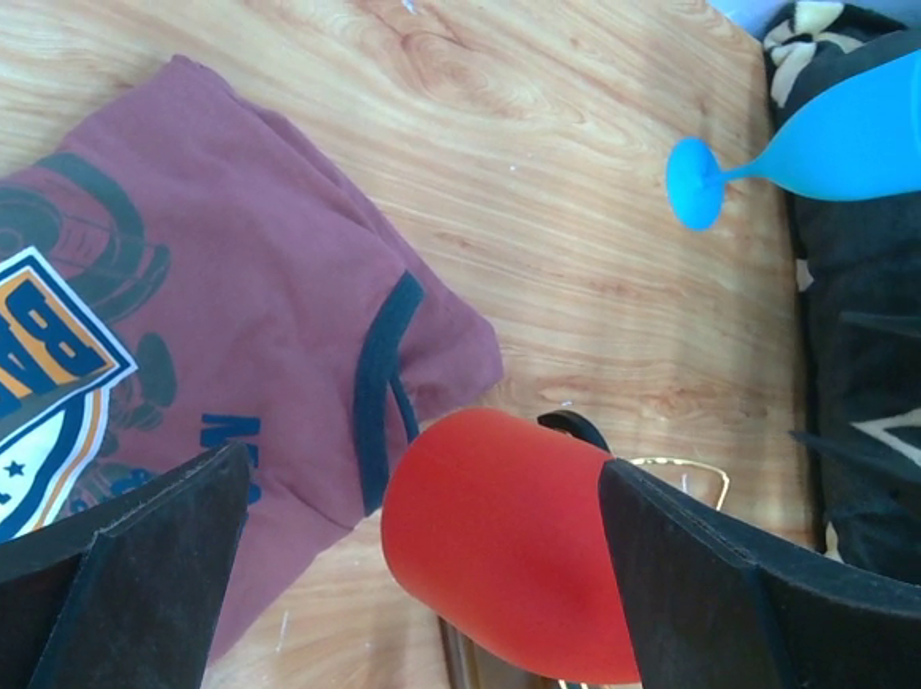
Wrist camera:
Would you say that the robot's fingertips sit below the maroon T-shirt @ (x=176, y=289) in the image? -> Yes.
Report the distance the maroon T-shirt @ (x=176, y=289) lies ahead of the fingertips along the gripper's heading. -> 118mm ahead.
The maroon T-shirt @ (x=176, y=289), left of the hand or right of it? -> Left, no doubt.
